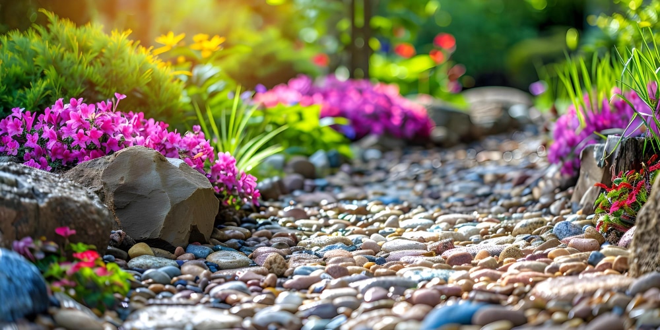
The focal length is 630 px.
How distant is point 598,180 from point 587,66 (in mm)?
7966

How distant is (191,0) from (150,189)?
8.08 meters

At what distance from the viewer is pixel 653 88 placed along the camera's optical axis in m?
3.81

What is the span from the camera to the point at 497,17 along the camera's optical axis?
1680cm

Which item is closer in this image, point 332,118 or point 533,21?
point 332,118

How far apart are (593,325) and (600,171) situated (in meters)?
1.94

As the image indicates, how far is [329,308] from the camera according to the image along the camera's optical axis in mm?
2207

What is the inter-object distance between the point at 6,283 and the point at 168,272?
2.44 ft

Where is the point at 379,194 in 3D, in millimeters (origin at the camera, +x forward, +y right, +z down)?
(4883, 383, 229)

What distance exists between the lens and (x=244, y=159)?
13.8 feet

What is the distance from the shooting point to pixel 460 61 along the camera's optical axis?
16.4 m

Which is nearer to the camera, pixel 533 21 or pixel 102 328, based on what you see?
pixel 102 328

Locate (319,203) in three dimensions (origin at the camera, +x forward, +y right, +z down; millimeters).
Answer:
(4602, -80, 284)

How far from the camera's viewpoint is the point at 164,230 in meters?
2.96

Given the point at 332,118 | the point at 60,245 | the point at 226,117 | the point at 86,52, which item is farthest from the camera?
the point at 332,118

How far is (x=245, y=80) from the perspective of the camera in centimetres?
930

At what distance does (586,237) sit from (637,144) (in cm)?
68

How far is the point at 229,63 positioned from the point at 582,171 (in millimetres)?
5974

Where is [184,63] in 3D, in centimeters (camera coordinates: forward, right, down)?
(525, -122, -85)

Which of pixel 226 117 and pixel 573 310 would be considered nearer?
pixel 573 310

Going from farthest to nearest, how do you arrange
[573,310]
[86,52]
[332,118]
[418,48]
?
[418,48]
[332,118]
[86,52]
[573,310]

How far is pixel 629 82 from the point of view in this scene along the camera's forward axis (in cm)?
406

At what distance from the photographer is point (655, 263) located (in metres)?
2.21
